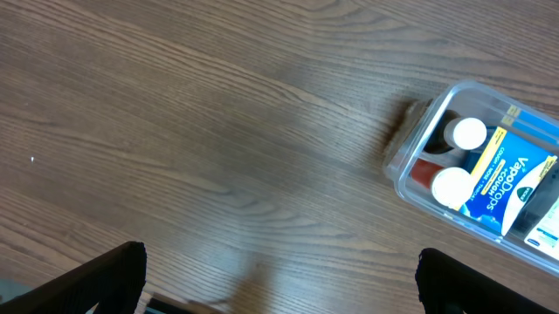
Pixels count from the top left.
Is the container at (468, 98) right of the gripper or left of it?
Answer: right
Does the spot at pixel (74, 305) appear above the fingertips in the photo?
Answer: no
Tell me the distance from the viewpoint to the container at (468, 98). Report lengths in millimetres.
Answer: 288
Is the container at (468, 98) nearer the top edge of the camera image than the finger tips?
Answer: yes
